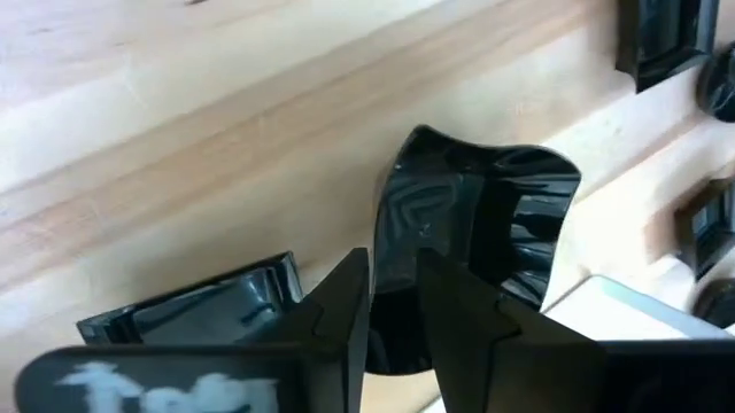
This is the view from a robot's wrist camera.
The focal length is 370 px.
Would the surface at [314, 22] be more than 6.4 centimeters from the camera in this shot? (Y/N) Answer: Y
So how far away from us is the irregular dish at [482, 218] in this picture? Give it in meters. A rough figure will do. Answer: I'd estimate 0.14 meters.
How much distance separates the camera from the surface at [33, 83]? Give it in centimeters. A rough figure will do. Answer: The depth is 9 centimeters.
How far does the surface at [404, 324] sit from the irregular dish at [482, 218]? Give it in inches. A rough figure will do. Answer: Just about 2 inches.
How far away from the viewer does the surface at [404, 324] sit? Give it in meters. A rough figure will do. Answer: Looks like 0.12 meters.
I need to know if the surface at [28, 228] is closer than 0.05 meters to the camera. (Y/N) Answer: N
